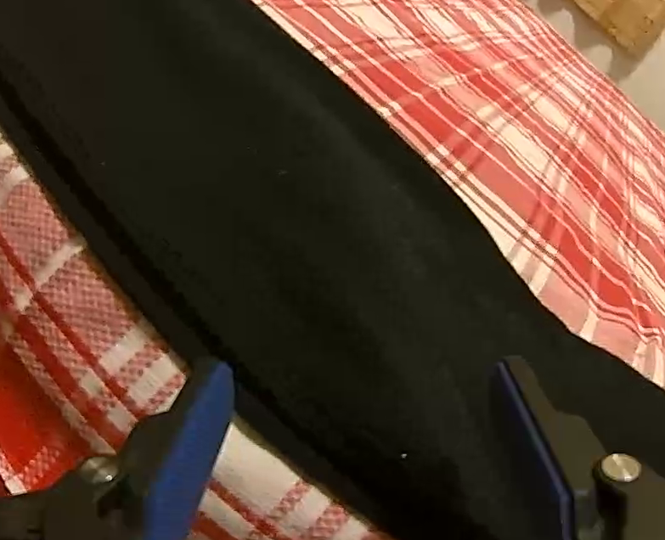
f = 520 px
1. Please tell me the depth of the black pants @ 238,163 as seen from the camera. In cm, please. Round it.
19 centimetres.
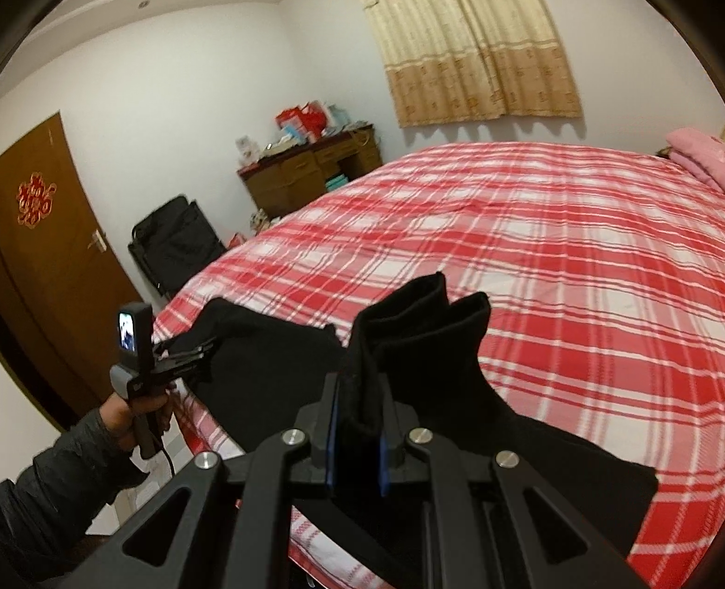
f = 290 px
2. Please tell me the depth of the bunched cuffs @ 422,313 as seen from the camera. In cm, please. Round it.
14 centimetres.
